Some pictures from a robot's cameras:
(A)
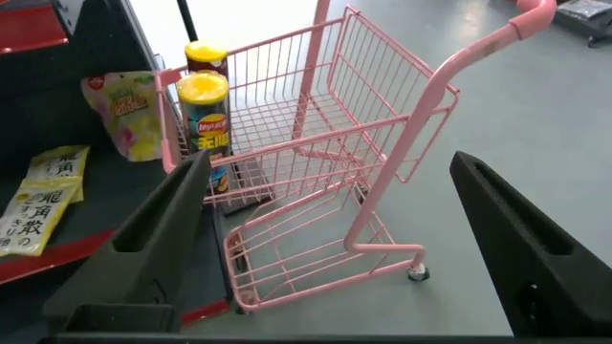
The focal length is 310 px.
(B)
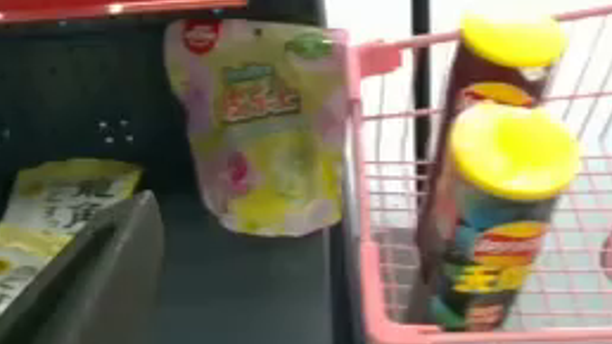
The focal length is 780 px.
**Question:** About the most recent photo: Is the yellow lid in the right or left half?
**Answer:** right

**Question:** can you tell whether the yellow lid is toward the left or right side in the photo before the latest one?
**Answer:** left

